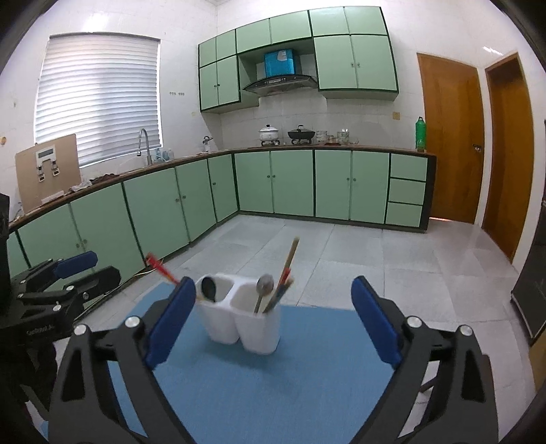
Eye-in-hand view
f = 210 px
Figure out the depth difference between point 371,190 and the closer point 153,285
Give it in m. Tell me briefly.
About 0.51 m further away.

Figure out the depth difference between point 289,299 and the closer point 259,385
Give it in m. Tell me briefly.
About 0.89 m further away.

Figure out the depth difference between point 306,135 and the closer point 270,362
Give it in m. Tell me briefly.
About 1.76 m further away.

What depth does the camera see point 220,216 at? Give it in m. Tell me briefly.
Point 220,216 sits about 2.21 m away.

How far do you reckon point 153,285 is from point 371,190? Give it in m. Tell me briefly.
Straight line: 1.99 m.

